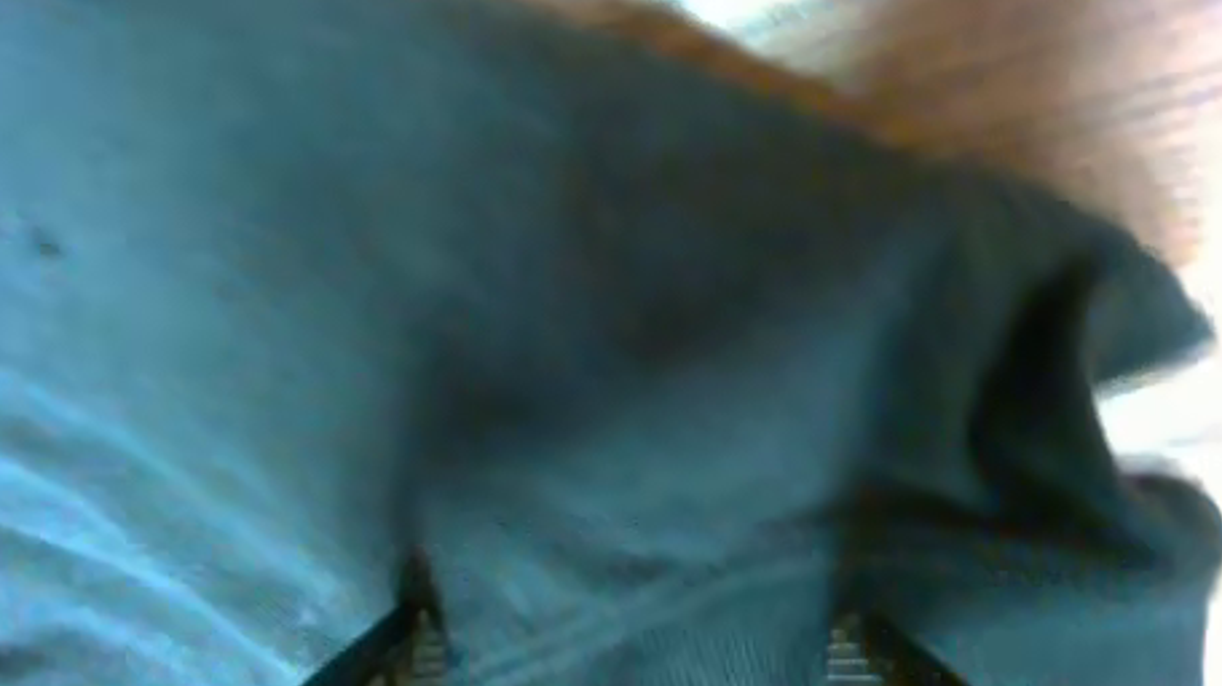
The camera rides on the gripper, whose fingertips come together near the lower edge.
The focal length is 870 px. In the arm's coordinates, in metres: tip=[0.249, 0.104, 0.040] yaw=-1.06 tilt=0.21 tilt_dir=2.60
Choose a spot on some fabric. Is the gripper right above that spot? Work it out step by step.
Fabric: pixel (322, 277)
Going straight down, the gripper lands at: (668, 497)
Error right in the image ≈ -0.047 m
Error up in the image ≈ 0.026 m
Image right, in the arm's axes = (cos(yaw), sin(yaw)) = (cos(-1.06), sin(-1.06)) = (0.489, -0.872)
Image up, in the arm's axes = (-sin(yaw), cos(yaw)) = (0.872, 0.489)
Move = error right * image right + error up * image up = -0.047 * (0.489, -0.872) + 0.026 * (0.872, 0.489) = (0.000, 0.054) m
New position = tip + move = (0.249, 0.104) + (0.000, 0.054) = (0.249, 0.158) m
Length of the move = sqrt(0.000^2 + 0.054^2) = 0.054 m
Lined up (within 0.02 m)? 0.054 >= 0.02, so no
